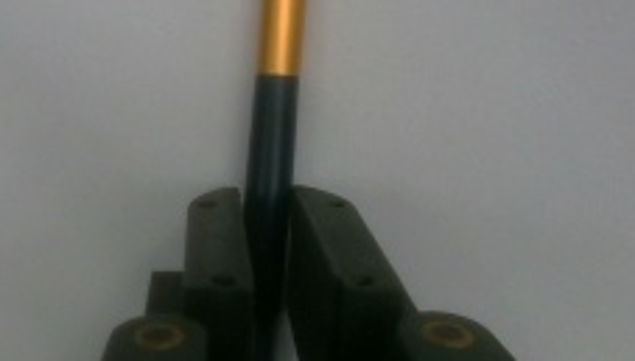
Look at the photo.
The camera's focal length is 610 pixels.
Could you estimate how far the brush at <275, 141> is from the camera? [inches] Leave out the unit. 3.9
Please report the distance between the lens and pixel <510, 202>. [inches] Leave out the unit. 4.7
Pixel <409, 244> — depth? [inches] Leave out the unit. 4.6
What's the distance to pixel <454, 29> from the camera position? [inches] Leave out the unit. 4.5
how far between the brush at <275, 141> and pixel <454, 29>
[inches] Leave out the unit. 1.6
